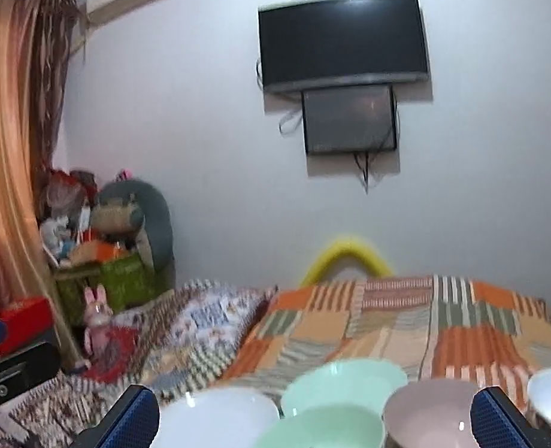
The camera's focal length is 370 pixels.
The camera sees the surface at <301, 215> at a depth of 6 ft.
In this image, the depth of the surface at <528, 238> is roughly 5 ft.
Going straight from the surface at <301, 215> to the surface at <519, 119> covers 4 ft.
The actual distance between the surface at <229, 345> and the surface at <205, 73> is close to 5 ft.
